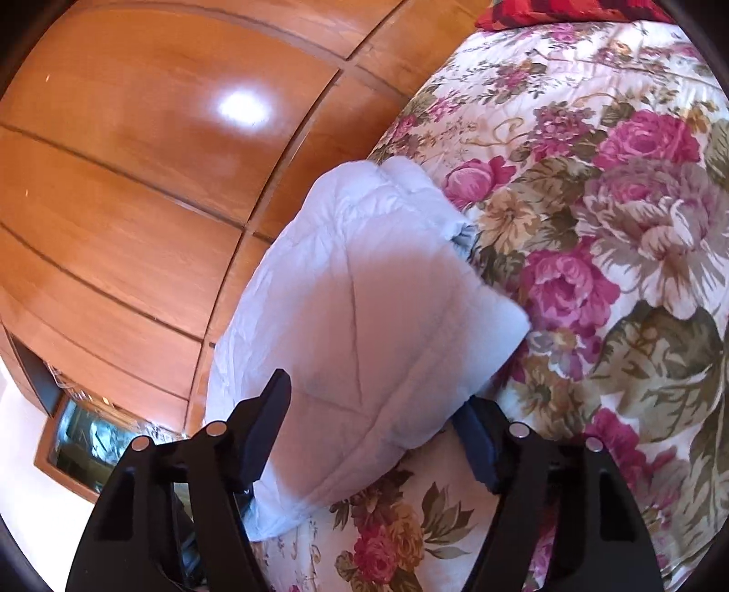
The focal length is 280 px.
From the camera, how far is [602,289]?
7.9 centimetres

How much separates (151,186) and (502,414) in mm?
689

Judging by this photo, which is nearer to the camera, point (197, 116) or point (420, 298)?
point (420, 298)

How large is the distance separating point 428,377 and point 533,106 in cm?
20.6

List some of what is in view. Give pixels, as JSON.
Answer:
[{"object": "floral bedspread", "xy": [615, 219]}]

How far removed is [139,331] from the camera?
67.9 centimetres

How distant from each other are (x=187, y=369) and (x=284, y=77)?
35.44 inches

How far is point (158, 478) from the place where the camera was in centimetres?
5.6

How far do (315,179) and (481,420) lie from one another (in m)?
0.530

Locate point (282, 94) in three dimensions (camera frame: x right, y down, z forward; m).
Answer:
(-0.149, -0.383, 0.390)

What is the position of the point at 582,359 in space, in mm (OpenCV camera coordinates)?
(80, 20, 78)

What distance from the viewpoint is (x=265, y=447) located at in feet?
0.290

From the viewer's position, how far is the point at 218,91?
0.357 m

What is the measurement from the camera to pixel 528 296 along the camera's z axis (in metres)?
0.109

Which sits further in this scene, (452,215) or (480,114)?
(480,114)

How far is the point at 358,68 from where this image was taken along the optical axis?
37.7 cm

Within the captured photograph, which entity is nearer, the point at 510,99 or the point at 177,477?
the point at 177,477

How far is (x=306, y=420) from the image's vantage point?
14.5cm
